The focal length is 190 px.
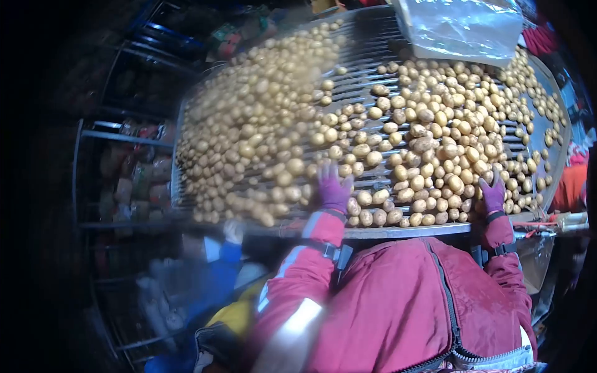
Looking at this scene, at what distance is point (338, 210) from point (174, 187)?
114.2 cm

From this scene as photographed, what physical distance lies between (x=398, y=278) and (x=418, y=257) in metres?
0.086

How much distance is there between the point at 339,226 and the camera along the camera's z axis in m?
0.439

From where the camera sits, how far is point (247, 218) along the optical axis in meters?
0.816

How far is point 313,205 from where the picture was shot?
2.044 ft

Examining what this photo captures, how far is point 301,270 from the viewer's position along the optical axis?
37.9 centimetres

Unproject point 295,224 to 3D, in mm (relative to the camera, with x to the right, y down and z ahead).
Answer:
(-10, 134, 670)

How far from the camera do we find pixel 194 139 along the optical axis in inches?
31.40

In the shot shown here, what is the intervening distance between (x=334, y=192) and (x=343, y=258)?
16.9 centimetres

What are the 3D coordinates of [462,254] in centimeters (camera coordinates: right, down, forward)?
(31.1, 12.9, 24.9)

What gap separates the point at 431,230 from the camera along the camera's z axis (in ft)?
1.417

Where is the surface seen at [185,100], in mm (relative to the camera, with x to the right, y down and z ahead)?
(-812, -609, 1093)

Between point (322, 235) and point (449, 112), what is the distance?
0.538 meters

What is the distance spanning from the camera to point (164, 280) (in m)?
2.649

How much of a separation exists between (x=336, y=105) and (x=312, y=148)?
7.25 inches

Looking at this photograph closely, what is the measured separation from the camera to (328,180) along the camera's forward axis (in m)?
0.521

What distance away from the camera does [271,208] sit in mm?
719

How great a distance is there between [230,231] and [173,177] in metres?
0.717
